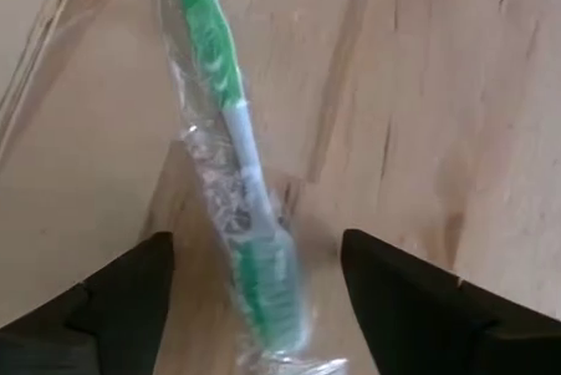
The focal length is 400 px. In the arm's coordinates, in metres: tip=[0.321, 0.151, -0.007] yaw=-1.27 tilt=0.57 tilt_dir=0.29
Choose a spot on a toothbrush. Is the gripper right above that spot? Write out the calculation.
Toothbrush: pixel (265, 269)
Going straight down, the gripper lands at: (262, 244)
Offset right in the picture ~ 0.000 m
Offset up in the picture ~ -0.007 m
Picture right, in the arm's axes = (cos(yaw), sin(yaw)) = (cos(-1.27), sin(-1.27)) = (0.296, -0.955)
Picture up, in the arm's axes = (-sin(yaw), cos(yaw)) = (0.955, 0.296)
Move = offset right * picture right + offset up * picture up = 0.000 * (0.296, -0.955) + (-0.007) * (0.955, 0.296) = (-0.007, -0.002) m
Goal = tip + move = (0.321, 0.151) + (-0.007, -0.002) = (0.314, 0.149) m
Distance to move = sqrt((-0.007)**2 + (-0.002)**2) = 0.007 m
Lined up (within 0.02 m)? 0.007 < 0.02, so yes
